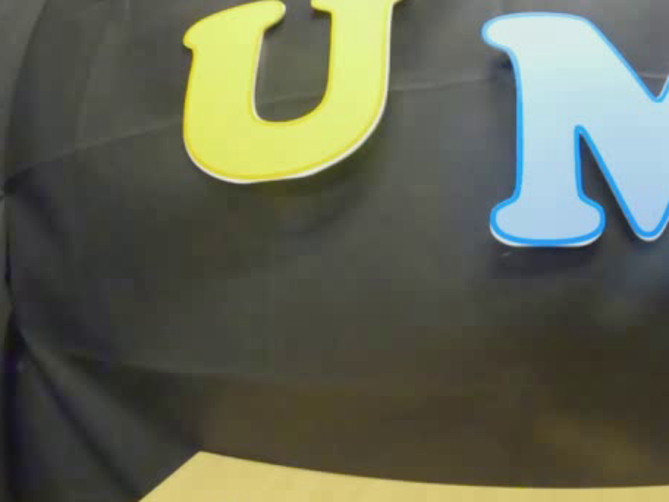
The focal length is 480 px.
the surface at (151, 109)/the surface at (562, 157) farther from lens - the surface at (151, 109)
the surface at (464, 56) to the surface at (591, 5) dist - 20.9 cm
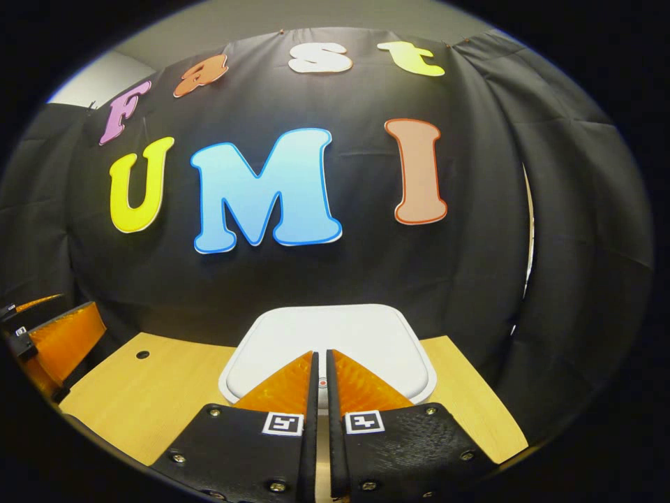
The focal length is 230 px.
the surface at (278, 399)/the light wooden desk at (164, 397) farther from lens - the light wooden desk at (164, 397)
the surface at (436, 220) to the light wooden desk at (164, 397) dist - 82.3 cm
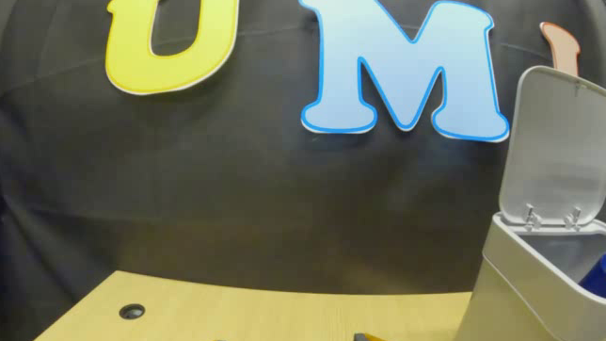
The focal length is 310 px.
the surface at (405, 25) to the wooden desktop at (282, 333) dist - 74.6 cm
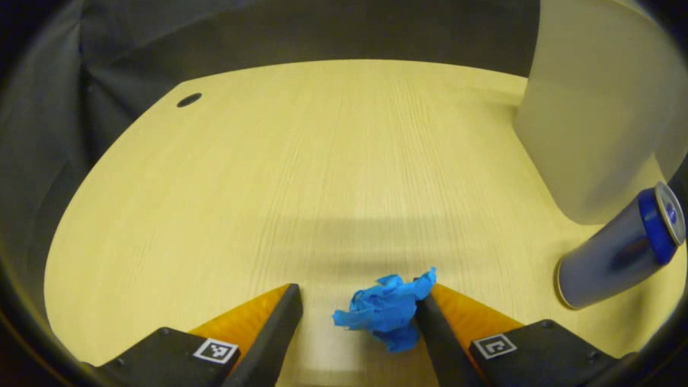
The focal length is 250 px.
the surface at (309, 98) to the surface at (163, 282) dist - 35.6 cm
